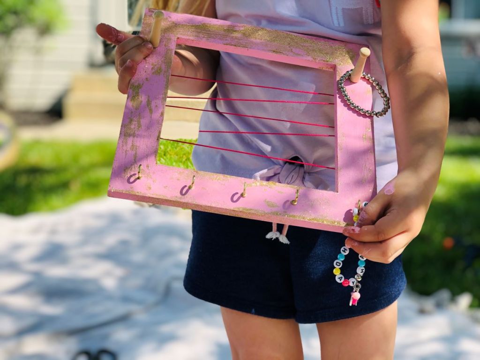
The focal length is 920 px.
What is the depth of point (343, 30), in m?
1.180
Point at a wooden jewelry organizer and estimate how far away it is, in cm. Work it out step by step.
Position in the image: (227, 187)
Edge pixels: (127, 103), (373, 159)
Size in pixels = √((373 − 127)² + (159 − 103)²) = 252 px
Actual size ≈ 29.4 cm
Depth = focal length × actual size / size in pixels = 920 × 29.4 / 252 = 107.3 cm
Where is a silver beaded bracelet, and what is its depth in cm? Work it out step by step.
Position in the image: (357, 106)
Edge pixels: (340, 78), (387, 111)
Size in pixels = √((387 − 340)² + (111 − 78)²) = 57 px
Actual size ≈ 7.0 cm
Depth = focal length × actual size / size in pixels = 920 × 7.0 / 57 = 113.0 cm
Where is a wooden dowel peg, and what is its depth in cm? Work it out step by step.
Position in the image: (156, 27)
Edge pixels: (154, 47), (159, 10)
Size in pixels = √((159 − 154)² + (47 − 10)²) = 37 px
Actual size ≈ 4.5 cm
Depth = focal length × actual size / size in pixels = 920 × 4.5 / 37 = 111.9 cm
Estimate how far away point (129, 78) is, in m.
1.101
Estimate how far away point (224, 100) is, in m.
1.262
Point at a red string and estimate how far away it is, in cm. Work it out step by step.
Position in the image: (247, 153)
Edge pixels: (161, 138), (334, 168)
Size in pixels = √((334 − 161)² + (168 − 138)²) = 176 px
Actual size ≈ 22.0 cm
Depth = focal length × actual size / size in pixels = 920 × 22.0 / 176 = 115.0 cm
